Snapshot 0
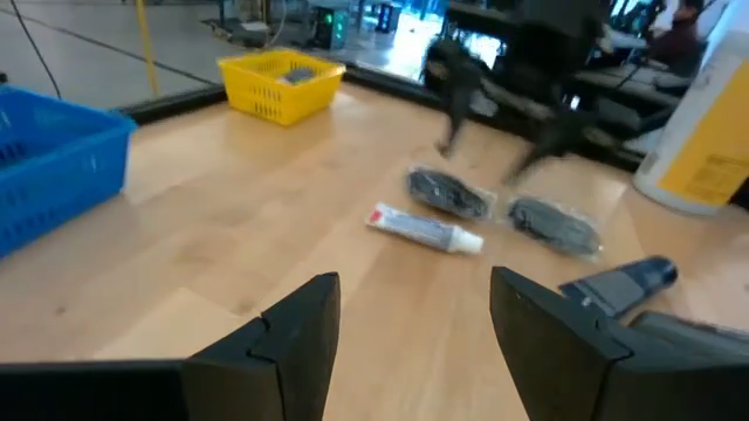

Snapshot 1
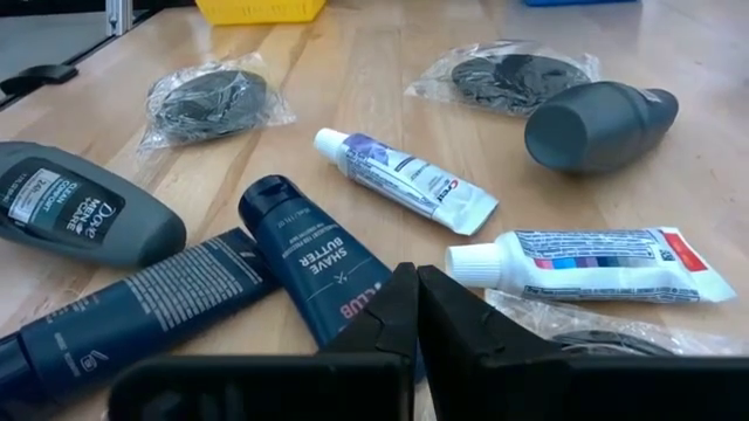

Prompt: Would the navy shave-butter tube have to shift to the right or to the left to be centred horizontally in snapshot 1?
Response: Right.

